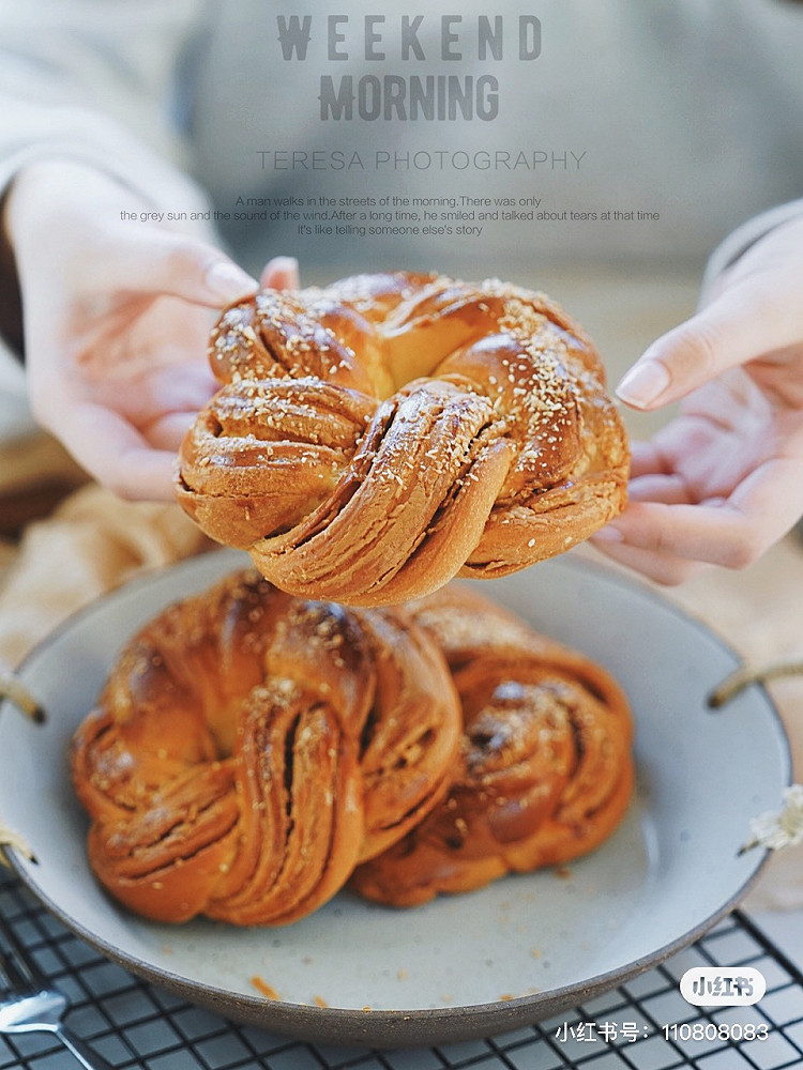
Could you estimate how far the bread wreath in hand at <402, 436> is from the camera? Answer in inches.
19.4 inches
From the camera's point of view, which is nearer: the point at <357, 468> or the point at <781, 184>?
the point at <357, 468>
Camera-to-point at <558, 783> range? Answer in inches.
24.0 inches
